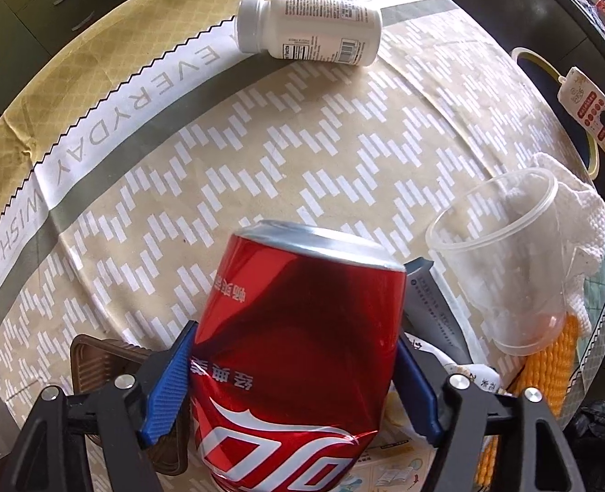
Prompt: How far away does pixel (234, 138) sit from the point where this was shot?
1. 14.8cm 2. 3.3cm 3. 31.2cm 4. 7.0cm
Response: 1.

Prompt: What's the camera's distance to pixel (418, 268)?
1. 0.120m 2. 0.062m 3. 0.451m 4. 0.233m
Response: 1.

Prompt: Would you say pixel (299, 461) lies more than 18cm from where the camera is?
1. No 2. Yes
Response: 1.

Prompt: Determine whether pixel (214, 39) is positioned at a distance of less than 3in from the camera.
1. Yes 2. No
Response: 2.

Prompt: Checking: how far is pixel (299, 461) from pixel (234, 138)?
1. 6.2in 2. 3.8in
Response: 1.

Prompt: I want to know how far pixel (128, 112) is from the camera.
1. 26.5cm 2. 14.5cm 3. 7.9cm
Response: 2.

